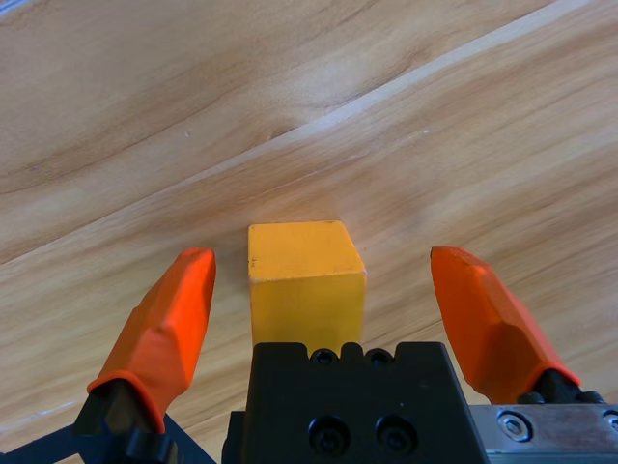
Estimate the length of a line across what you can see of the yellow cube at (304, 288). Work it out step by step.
True size ≈ 3.6 cm
Opposite edges: (250, 291), (364, 285)
Size in the image = √((364 - 250)² + (291 - 285)²) = 114 px
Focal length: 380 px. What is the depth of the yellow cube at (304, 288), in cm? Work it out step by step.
Distance from the camera = focal length · true size / size in the image = 380 · 3.6 / 114 = 12.0 cm
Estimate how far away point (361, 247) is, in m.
0.166
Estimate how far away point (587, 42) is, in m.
0.138
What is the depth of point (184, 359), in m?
0.106
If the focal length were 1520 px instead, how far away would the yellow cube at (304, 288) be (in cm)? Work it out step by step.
Distance from the camera = focal length · true size / size in the image = 1520 · 3.6 / 114 = 48.0 cm
